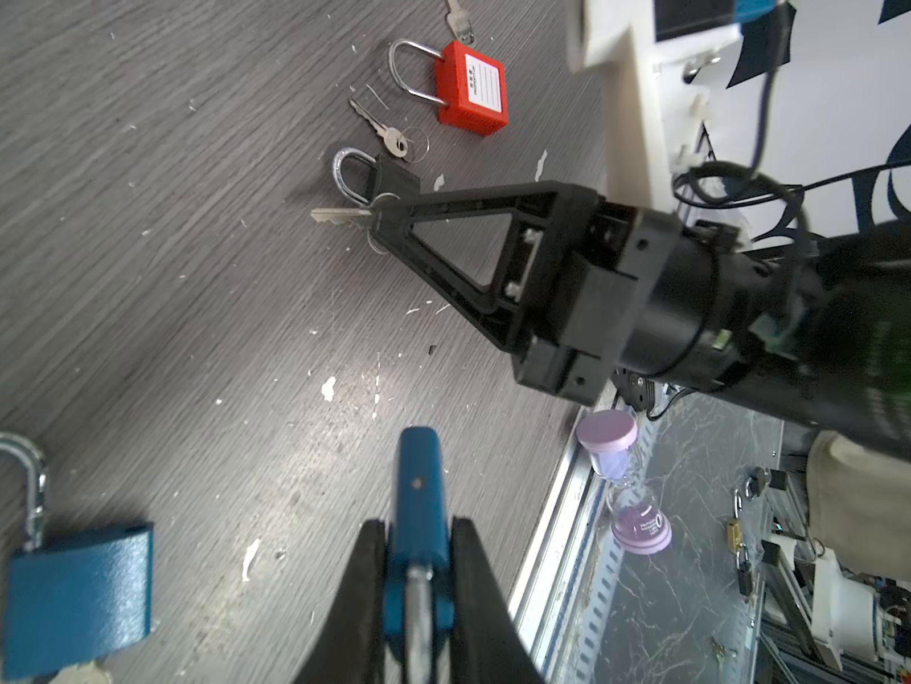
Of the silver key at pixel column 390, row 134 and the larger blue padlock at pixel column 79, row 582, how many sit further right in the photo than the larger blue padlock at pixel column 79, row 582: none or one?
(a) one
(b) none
a
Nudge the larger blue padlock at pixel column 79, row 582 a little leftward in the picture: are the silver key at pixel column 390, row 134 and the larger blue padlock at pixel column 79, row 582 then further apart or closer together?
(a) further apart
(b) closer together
a
